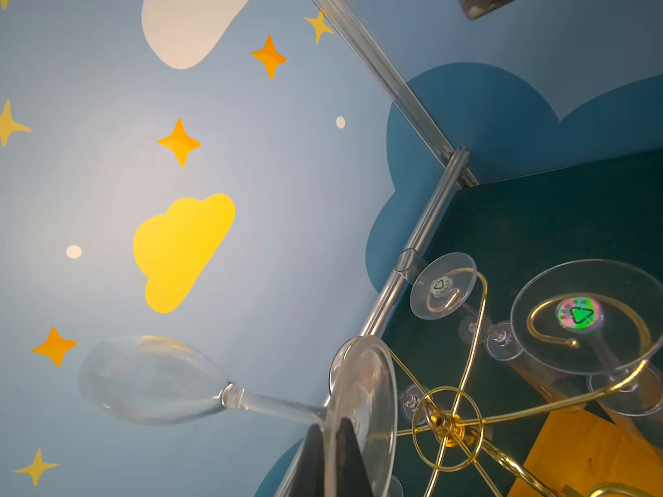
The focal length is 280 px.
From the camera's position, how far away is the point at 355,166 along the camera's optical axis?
715mm

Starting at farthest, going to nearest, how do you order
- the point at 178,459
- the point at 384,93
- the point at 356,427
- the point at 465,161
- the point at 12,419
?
the point at 465,161
the point at 384,93
the point at 178,459
the point at 12,419
the point at 356,427

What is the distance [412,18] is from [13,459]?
1.04m

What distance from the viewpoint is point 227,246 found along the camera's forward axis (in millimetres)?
571

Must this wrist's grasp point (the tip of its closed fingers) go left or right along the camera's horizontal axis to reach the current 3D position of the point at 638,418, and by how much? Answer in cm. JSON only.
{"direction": "right", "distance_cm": 22.8}

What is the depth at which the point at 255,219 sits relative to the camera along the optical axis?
1.963 feet

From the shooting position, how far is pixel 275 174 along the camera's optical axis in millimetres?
618

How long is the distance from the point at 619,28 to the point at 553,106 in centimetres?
14.2

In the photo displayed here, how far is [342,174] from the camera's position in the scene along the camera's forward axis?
0.70 meters

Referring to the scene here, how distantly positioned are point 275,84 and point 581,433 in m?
0.76

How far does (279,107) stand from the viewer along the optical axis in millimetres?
622

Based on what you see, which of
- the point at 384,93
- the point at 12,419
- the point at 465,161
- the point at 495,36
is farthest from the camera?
the point at 465,161

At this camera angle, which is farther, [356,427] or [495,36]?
[495,36]

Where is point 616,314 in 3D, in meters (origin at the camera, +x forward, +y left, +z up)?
(0.154, -0.156, -0.034)

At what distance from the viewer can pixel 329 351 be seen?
27.09 inches

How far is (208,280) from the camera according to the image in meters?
0.55

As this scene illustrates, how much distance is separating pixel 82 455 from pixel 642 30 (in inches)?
44.04

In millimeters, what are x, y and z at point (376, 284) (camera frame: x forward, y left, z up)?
(752, -120, -97)

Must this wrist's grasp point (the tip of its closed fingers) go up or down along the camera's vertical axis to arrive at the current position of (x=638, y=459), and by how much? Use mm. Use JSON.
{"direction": "down", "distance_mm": 167}

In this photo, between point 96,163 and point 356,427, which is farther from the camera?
point 96,163

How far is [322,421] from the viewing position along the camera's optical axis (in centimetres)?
9.4

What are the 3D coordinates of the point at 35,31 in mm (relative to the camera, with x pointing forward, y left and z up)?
(445, 448, 305)

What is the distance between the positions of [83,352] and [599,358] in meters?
0.66

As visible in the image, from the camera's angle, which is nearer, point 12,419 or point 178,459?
point 12,419

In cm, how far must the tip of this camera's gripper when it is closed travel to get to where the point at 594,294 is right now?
18.0

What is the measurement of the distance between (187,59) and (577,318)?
662mm

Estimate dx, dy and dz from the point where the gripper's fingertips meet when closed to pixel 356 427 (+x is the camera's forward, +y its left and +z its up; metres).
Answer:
(0.016, -0.013, -0.006)
